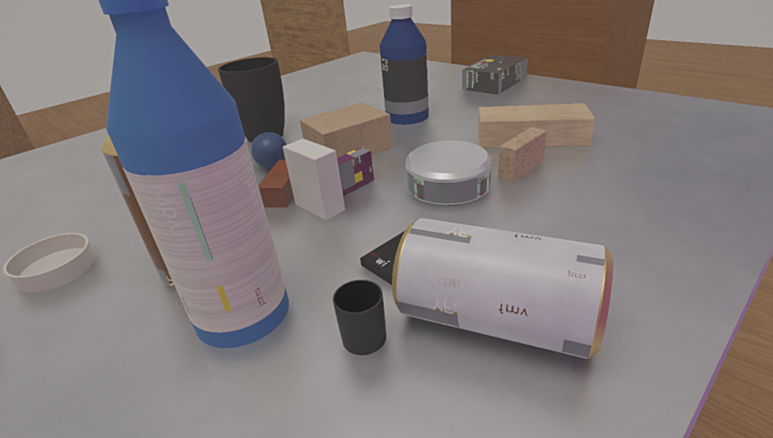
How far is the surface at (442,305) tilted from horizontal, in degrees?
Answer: ~86 degrees
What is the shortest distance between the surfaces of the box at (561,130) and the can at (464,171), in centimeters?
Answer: ~5.9 cm
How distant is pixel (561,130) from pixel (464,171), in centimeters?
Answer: ~17.1 cm
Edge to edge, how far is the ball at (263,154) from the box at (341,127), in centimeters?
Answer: ~2.7 cm
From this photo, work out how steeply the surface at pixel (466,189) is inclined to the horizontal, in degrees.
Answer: ~90 degrees
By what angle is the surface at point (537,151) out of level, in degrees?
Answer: ~90 degrees
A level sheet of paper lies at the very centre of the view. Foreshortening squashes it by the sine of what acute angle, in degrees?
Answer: ~32 degrees
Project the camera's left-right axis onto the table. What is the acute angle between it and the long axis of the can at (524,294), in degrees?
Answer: ~23 degrees
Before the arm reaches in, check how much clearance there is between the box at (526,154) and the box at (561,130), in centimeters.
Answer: ~3.1 cm
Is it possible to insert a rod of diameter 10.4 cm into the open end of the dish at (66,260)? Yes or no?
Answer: no
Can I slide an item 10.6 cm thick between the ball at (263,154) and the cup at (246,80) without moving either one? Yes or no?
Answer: no
